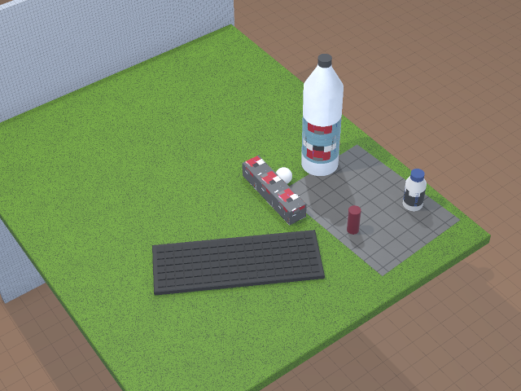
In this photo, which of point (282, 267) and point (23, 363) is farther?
point (23, 363)

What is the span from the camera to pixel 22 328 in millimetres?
2536

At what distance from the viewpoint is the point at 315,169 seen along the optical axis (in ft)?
6.666

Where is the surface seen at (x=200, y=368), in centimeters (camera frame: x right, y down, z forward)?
(-11.6, 33.5, 168.3)

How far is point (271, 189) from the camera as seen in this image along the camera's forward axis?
77.05 inches

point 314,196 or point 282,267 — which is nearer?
point 282,267

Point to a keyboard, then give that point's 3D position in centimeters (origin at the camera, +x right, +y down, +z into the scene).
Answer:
(236, 262), at (-5.1, 14.3, 184.4)

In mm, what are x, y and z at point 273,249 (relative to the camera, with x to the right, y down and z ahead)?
(29, 116, 1868)

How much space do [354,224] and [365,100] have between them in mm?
1416

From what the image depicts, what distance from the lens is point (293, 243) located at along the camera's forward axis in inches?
74.03

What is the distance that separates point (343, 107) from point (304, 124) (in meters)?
1.270

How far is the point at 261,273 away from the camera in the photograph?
182.3 cm

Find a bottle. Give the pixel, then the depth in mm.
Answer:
(321, 119), 1919 mm

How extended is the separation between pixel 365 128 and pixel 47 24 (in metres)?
1.367

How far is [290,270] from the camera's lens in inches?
71.98

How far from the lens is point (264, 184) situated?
1968mm

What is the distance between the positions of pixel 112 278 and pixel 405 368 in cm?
97.5

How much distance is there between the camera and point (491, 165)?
2983 mm

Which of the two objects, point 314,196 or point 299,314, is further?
point 314,196
